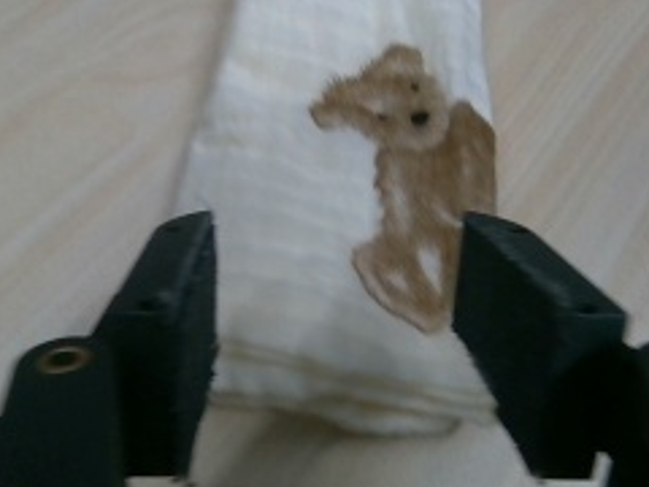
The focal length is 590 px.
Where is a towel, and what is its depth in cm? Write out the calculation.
Position in the image: (339, 155)
Edges: (187, 166), (493, 166)
Span in pixels = 493 − 187 = 306 px
Actual span ≈ 8.6 cm
Distance = focal length × actual span / span in pixels = 590 × 8.6 / 306 = 16.6 cm
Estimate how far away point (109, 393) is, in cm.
6.1
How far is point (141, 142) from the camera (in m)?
0.165
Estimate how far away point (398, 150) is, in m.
0.168
